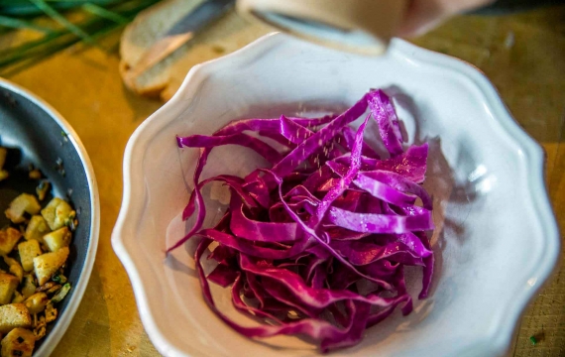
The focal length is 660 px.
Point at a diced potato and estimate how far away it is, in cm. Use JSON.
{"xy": [49, 264], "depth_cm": 36.8}
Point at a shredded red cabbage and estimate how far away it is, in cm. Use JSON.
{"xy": [317, 225], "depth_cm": 33.2}
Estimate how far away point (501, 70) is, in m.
0.441
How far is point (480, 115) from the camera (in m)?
0.329
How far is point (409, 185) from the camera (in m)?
0.333
